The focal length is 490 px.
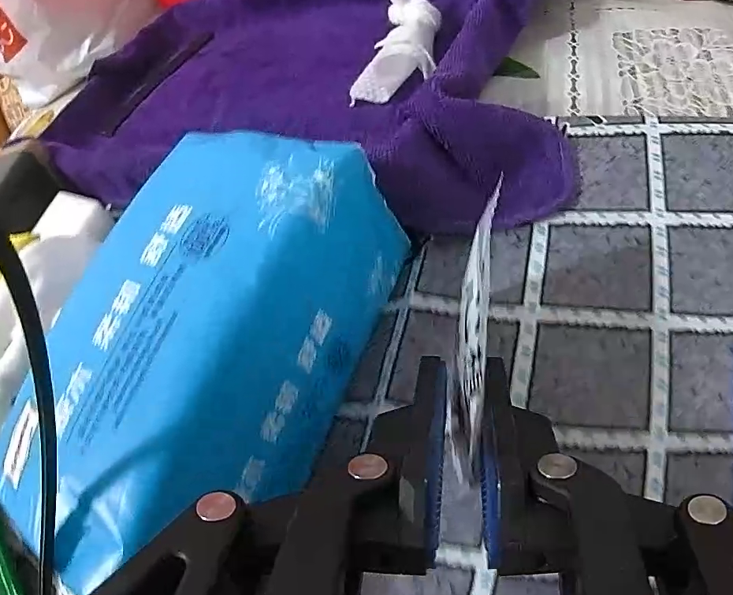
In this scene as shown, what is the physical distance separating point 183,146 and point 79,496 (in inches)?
5.00

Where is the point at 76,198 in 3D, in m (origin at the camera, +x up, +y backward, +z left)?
(0.050, -0.239, 0.169)

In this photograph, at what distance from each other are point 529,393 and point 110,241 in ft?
0.484

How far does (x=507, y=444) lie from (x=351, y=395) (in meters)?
0.073

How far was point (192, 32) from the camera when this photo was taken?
0.380 m

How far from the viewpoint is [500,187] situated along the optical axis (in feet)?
0.549

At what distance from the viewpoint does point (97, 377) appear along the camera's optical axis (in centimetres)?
11.8

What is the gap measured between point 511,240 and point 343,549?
0.128 metres

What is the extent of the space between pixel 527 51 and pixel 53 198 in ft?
1.000

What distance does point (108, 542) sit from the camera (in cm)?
9.4

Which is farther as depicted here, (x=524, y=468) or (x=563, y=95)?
(x=563, y=95)

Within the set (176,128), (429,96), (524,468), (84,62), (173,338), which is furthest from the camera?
(84,62)

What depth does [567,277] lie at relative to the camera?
0.151 metres

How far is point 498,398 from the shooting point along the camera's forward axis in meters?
0.103

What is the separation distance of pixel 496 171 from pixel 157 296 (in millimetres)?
121

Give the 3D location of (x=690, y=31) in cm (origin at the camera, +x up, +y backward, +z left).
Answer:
(15.2, -20.1, -18.1)

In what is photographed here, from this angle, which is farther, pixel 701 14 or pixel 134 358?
pixel 701 14

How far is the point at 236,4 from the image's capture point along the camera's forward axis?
1.145 feet

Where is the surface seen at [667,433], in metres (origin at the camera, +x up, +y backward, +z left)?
(-0.042, -0.116, -0.083)

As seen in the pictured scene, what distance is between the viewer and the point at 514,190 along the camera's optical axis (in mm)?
167

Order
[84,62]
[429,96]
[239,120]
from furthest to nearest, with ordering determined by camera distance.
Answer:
[84,62], [239,120], [429,96]

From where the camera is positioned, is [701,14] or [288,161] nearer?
[288,161]

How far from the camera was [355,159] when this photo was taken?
0.139 m
